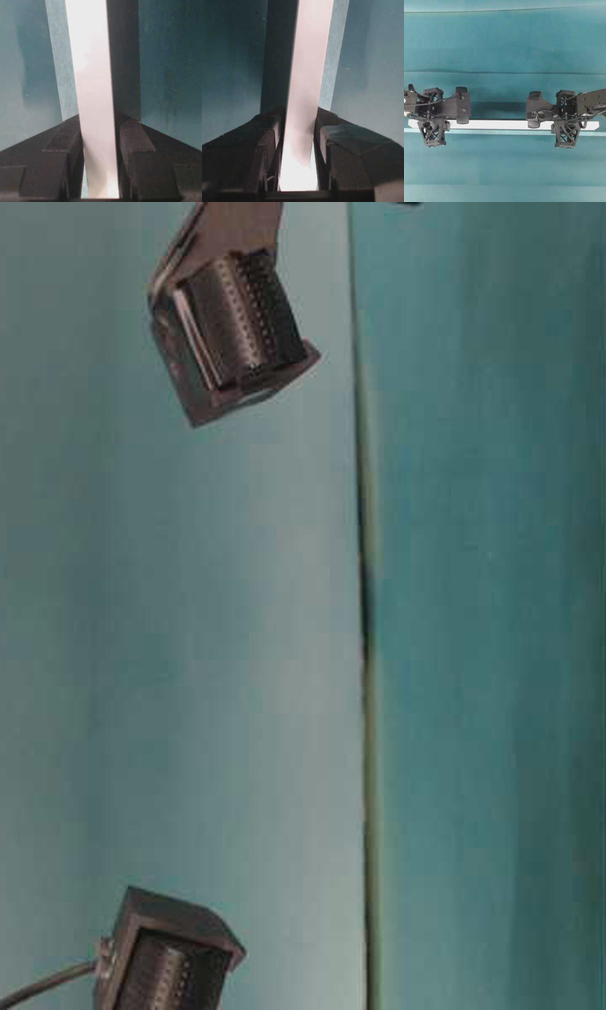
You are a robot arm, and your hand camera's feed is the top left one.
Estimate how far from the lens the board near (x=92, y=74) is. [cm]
11.1 centimetres
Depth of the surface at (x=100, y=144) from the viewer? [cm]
12.2 centimetres
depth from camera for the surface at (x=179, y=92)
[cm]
16.3 centimetres
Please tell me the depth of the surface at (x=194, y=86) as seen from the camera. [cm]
16.2 centimetres
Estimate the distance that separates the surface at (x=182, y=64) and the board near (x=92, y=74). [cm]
6.8 centimetres
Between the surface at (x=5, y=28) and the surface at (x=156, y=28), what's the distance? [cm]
8.1 centimetres
